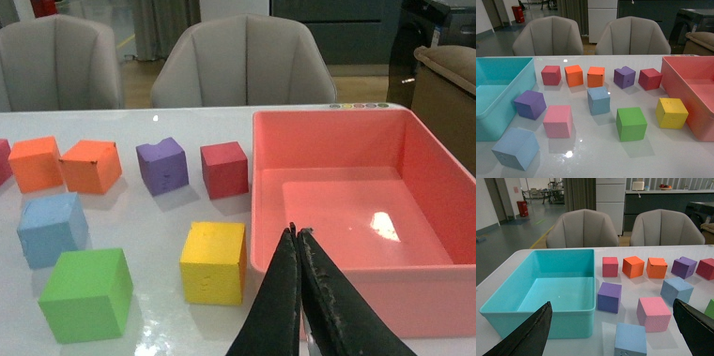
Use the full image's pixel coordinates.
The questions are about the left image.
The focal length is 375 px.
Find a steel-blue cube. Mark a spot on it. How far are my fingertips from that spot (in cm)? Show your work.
Where the fingertips would meet: at (280, 236), depth ≈ 10.0 cm
Steel-blue cube: at (52, 228), depth ≈ 42.3 cm
Forward = object depth - fingertip depth = 42.3 - 10.0 = 32.3 cm
Right of the fingertips ≈ -23.5 cm
Down from the fingertips ≈ 6.4 cm
Distance = sqrt(forward^2 + right^2 + down^2) = sqrt(32.3^2 + (-23.5)^2 + 6.4^2) = 40.5 cm
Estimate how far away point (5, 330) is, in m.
0.379
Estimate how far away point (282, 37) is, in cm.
105.5
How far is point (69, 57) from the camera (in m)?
1.000
